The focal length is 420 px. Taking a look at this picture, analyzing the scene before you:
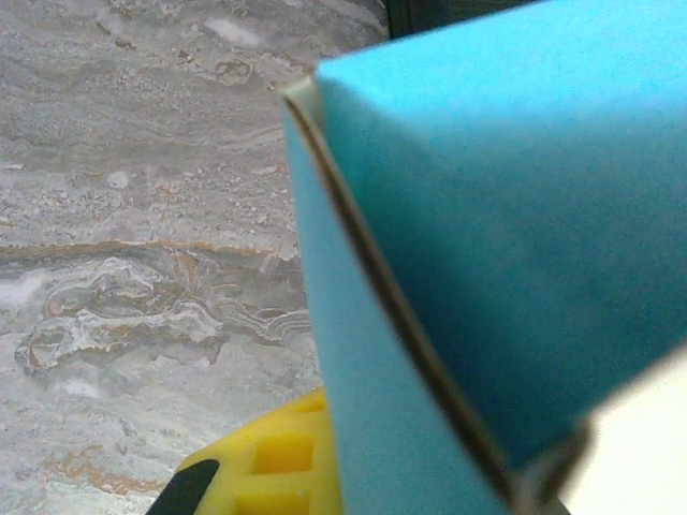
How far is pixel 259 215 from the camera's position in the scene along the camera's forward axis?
0.822 ft

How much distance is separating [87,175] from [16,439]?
14.4cm

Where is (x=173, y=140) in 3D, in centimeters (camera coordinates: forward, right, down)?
(24.6, -10.3, -6.9)

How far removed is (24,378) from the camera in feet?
0.718

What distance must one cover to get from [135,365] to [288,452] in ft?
0.631

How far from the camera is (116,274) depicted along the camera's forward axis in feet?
0.763

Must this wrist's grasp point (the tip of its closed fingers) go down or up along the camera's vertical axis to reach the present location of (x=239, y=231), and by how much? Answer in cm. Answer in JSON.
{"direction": "up", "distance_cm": 5.1}

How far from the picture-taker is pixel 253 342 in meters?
0.242

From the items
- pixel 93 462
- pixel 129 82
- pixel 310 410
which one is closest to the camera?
pixel 310 410

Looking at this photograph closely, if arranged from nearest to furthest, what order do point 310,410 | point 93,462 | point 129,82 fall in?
point 310,410 → point 93,462 → point 129,82

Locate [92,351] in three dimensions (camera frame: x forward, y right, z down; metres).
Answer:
(0.226, -0.139, 0.051)

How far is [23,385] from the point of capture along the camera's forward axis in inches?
8.60

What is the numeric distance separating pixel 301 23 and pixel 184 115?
96 mm

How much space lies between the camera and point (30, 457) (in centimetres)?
21.5

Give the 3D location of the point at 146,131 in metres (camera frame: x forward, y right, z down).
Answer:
(0.244, -0.118, -0.074)

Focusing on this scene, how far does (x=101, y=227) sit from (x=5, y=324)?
6.9cm

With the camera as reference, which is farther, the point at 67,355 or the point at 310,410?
the point at 67,355

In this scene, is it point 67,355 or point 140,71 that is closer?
point 67,355

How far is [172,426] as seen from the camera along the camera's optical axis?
0.229 meters

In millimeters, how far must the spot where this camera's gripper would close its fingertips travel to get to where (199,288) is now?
171

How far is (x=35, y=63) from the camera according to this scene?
9.32 inches

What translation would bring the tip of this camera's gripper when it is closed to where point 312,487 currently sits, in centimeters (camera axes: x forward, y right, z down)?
(-3.6, -0.6, -0.4)

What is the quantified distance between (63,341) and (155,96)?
0.485ft

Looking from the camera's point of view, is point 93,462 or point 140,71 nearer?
point 93,462

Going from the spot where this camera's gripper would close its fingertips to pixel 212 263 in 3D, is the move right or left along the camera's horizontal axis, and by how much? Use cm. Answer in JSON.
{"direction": "left", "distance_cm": 8.0}

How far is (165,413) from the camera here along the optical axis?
0.752 ft

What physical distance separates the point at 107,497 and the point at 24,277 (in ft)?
0.411
